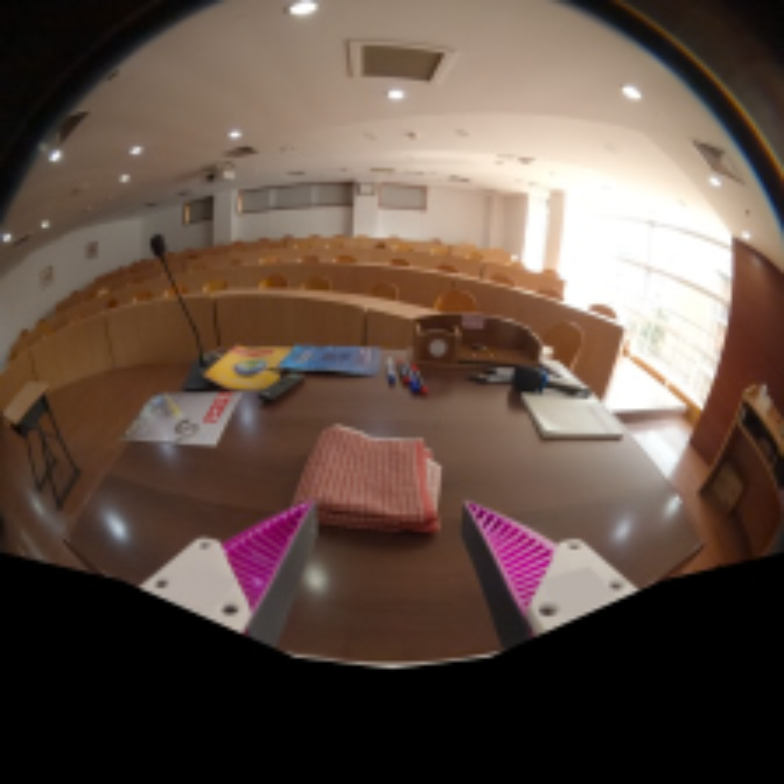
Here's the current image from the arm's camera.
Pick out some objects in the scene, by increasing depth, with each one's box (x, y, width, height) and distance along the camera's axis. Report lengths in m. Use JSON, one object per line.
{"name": "red checkered cloth", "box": [294, 427, 147, 105], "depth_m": 0.436}
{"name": "white notebook", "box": [522, 392, 101, 46], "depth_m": 0.675}
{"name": "black microphone", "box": [150, 234, 67, 158], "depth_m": 0.683}
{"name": "black remote control", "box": [259, 374, 45, 28], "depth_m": 0.699}
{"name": "black microphone", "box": [511, 364, 81, 32], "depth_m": 0.777}
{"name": "yellow booklet", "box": [203, 346, 87, 46], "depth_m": 0.796}
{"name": "blue booklet", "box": [280, 346, 102, 28], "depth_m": 0.870}
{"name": "wooden desk organizer", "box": [413, 315, 129, 53], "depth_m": 0.973}
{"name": "wooden chair", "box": [542, 322, 42, 46], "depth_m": 2.111}
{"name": "wooden chair", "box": [434, 287, 46, 25], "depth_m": 2.794}

